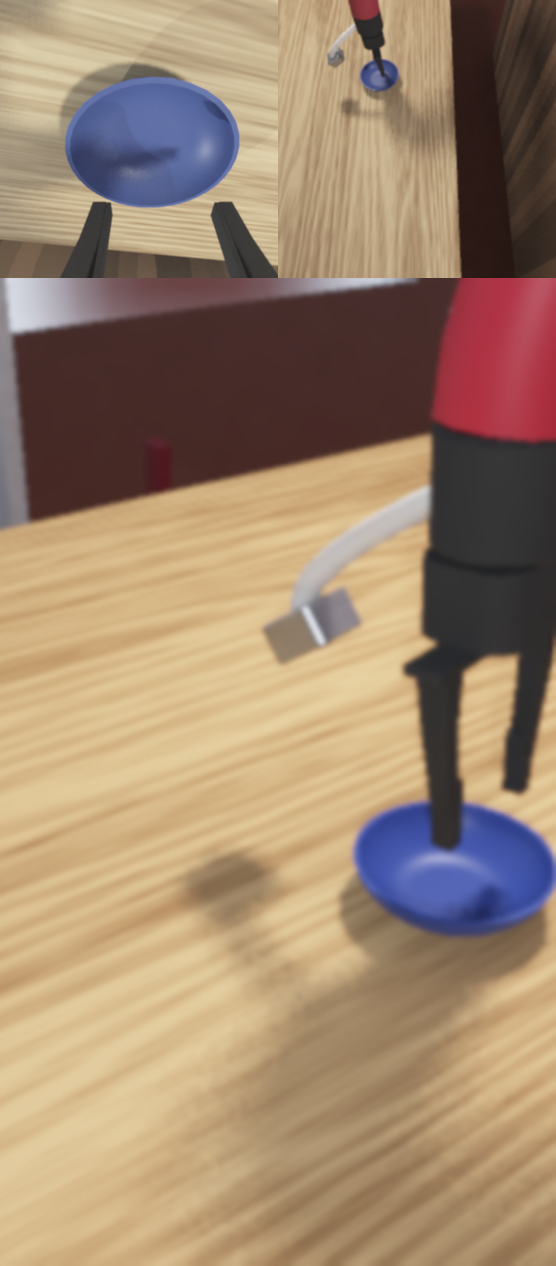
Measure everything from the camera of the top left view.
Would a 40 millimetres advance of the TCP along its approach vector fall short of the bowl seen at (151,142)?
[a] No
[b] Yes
[b]
